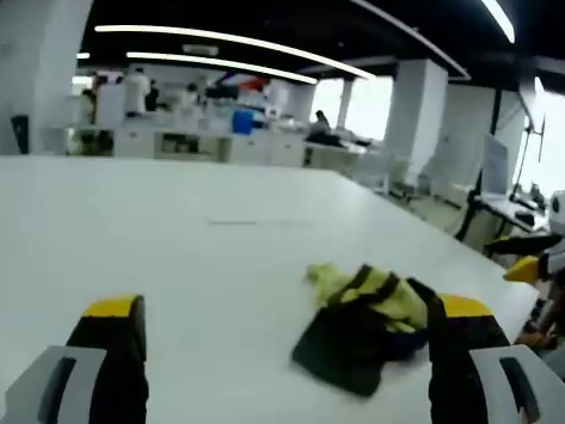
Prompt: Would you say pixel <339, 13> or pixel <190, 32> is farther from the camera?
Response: pixel <190, 32>

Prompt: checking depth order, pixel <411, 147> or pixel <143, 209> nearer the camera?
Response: pixel <143, 209>

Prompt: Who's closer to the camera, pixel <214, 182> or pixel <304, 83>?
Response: pixel <214, 182>

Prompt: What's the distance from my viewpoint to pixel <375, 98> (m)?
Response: 5.20

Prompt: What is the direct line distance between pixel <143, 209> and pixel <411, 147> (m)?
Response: 4.35

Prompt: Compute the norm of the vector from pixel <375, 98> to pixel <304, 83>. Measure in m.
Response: 1.79

